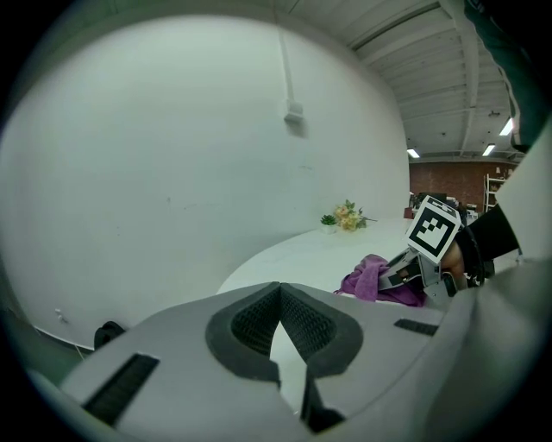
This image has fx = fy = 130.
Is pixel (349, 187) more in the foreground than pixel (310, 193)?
No
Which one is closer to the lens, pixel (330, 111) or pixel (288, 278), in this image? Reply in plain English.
I'd say pixel (288, 278).
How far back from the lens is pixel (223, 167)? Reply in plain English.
Close to 44.4 cm.
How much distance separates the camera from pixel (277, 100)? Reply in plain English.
Estimated at 47.4 cm.
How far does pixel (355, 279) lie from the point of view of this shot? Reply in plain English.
Close to 23.7 cm.
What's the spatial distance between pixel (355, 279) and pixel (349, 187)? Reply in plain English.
About 65.9 cm, straight-line.
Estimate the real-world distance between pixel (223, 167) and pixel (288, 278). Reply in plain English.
The distance is about 43.2 cm.
